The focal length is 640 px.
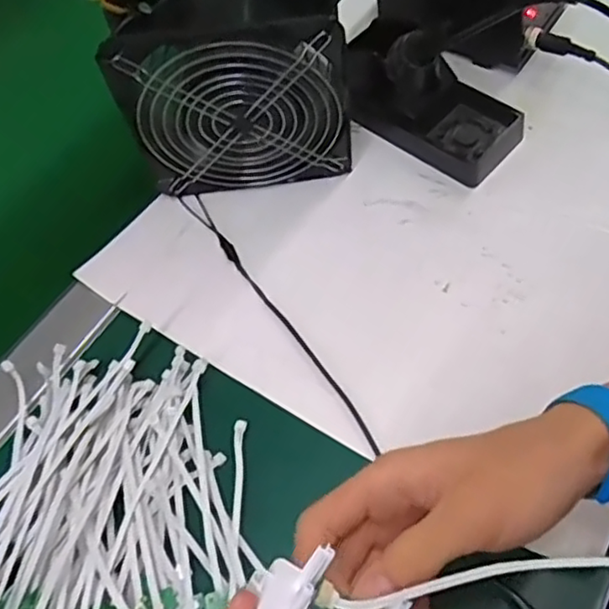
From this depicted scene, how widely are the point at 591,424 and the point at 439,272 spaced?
0.177 metres

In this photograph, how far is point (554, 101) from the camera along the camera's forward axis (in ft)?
1.649

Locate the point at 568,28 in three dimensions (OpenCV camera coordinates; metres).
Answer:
(0.212, -0.222, 0.478)

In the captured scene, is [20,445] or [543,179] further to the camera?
[543,179]

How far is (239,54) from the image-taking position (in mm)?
387

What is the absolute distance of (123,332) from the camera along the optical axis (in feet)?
1.497

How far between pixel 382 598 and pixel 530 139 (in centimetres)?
37.0

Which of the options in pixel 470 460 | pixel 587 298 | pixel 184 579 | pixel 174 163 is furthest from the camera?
pixel 174 163

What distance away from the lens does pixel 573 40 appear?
47.9 centimetres

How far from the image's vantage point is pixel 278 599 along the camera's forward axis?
0.817 ft

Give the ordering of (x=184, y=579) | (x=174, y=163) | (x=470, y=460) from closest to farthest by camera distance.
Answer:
1. (x=470, y=460)
2. (x=184, y=579)
3. (x=174, y=163)

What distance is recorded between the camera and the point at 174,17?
0.405m

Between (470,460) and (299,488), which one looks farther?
(299,488)

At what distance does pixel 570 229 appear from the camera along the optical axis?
0.445 m

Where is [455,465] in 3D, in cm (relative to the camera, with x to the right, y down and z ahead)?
(6.6, 6.9, 28.3)

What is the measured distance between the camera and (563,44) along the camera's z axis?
0.483 metres

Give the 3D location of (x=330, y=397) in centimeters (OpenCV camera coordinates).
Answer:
(1.8, 5.7, 41.2)

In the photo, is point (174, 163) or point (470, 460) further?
point (174, 163)

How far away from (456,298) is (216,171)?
20.0cm

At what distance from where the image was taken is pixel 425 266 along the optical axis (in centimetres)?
45.0

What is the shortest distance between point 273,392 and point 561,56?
0.350 meters

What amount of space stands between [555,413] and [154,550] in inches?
8.96

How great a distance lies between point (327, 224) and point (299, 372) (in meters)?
0.121
